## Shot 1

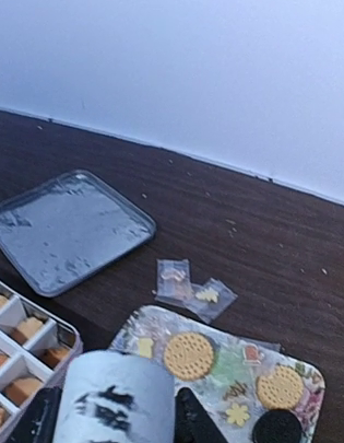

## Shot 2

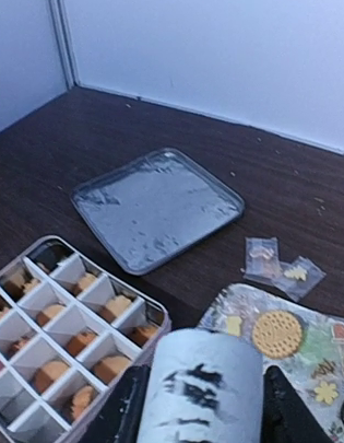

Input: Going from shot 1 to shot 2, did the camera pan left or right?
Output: left
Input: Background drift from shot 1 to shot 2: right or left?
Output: right
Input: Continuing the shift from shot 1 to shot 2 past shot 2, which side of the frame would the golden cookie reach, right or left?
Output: right
